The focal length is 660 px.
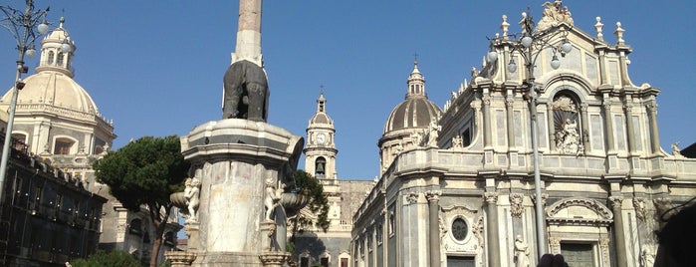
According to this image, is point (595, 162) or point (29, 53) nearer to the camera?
point (29, 53)

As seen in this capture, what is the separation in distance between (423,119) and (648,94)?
1614 inches

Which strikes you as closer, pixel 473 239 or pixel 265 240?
pixel 265 240

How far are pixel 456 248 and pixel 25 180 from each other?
24446 mm

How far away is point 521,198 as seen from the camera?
34.2 meters

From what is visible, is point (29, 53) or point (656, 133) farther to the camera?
point (656, 133)

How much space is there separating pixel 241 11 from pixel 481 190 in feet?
72.8

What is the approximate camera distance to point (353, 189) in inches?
3049

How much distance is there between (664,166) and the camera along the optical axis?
35.3 meters

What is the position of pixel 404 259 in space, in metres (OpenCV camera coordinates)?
(2.93, 6.51, 34.03)

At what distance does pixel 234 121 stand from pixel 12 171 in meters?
27.8

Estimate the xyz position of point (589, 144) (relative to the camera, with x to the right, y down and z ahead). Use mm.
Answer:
(13440, 636, 36594)

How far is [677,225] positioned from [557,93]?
3646 cm

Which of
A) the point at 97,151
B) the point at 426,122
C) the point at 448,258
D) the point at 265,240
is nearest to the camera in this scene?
the point at 265,240

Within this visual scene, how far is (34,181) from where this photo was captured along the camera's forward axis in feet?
127

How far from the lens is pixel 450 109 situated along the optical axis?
42594 mm

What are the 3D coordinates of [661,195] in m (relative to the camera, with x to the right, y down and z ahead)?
(16.51, 3.28, 34.69)

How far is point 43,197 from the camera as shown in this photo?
39812 mm

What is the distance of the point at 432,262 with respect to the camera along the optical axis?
1303 inches

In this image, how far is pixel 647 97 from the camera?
36.4m

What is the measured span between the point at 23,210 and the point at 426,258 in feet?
74.4

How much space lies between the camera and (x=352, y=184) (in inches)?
3063

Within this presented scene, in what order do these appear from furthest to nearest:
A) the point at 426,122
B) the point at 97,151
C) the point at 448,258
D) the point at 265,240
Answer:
the point at 426,122 → the point at 97,151 → the point at 448,258 → the point at 265,240
